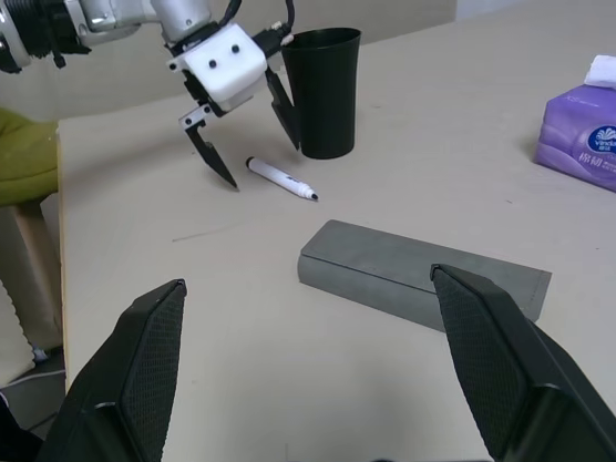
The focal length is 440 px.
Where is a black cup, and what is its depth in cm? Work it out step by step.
Location: (321, 91)
Opposite edges: (321, 29), (321, 158)
Span in the image = 158 - 29 = 129 px
Real span ≈ 13.4 cm
Depth = focal length · real span / span in the image = 440 · 13.4 / 129 = 45.7 cm
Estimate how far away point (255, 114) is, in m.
0.623
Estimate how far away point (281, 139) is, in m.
0.544
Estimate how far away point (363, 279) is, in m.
0.293
